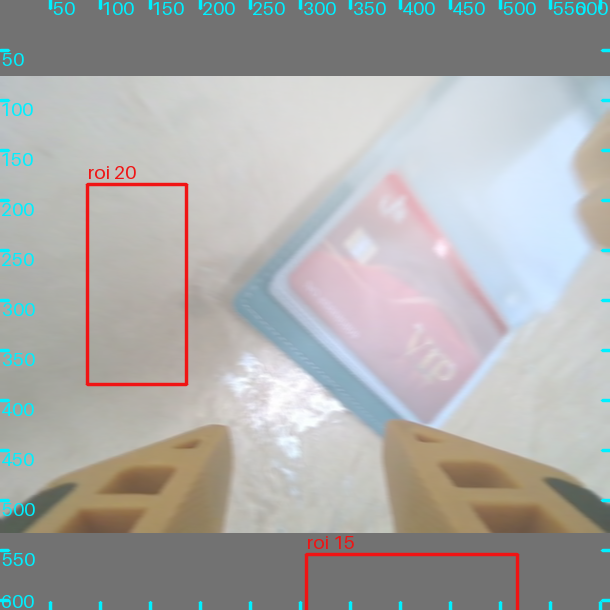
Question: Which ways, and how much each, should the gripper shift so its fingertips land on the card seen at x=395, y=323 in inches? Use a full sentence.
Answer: To touch the card seen at x=395, y=323, the robot must shift its gripper 1.3 inches to the right, 0.2 inches up and 1.9 inches forward.

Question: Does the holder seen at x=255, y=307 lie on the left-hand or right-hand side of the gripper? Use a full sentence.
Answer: The holder seen at x=255, y=307 is positioned to the gripper's left.

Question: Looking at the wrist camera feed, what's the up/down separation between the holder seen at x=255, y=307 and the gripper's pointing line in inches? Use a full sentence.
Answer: In the end effector frame, the vertical misalignment between the approach axis and the holder seen at x=255, y=307 is 0.6 inches up.

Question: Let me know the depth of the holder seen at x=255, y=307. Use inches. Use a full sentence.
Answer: Relative to the camera, the holder seen at x=255, y=307 sits at a depth of 4.9 inches.

